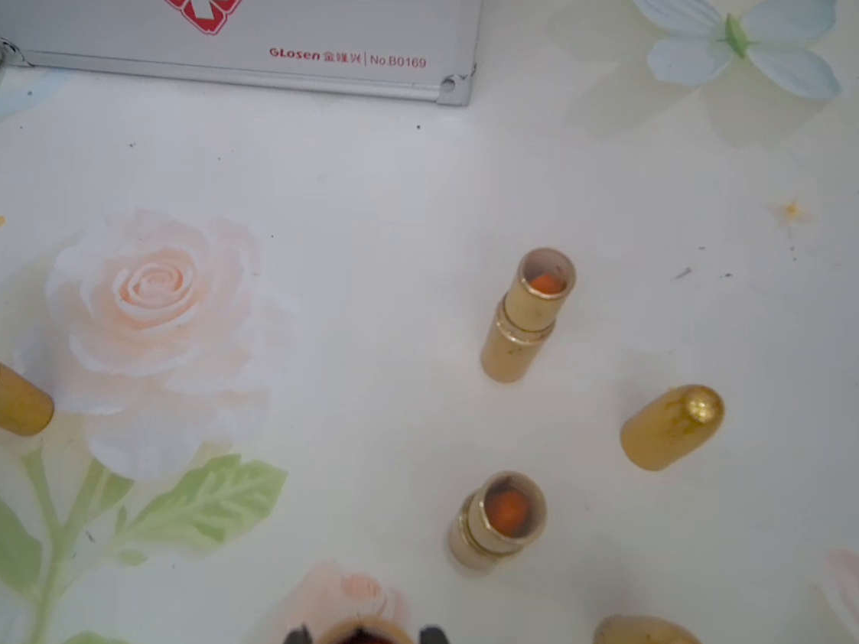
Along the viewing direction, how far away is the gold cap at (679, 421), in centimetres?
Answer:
16.0
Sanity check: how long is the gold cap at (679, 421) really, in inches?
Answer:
1.5
